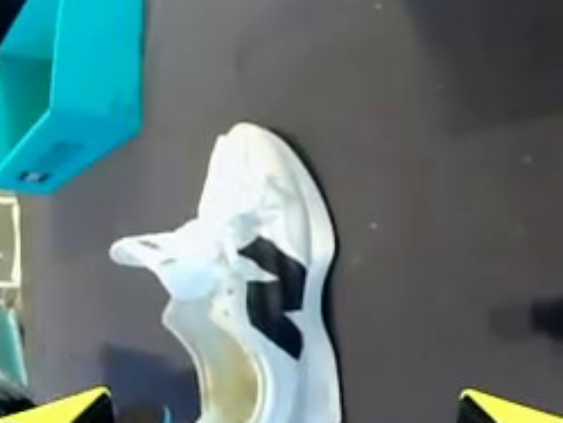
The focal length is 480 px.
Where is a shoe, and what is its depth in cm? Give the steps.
Location: (243, 270)
Edges: (167, 327), (333, 256)
Size in the image = sqrt((333 - 167)^2 + (327 - 256)^2) = 181 px
Physical size: about 14.9 cm
Distance = focal length * physical size / size in the image = 480 * 14.9 / 181 = 39.5 cm
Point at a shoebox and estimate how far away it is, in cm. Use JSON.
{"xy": [66, 64], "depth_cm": 54.5}
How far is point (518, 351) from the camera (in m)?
0.30
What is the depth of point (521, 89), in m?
0.30
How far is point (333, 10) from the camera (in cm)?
41.8
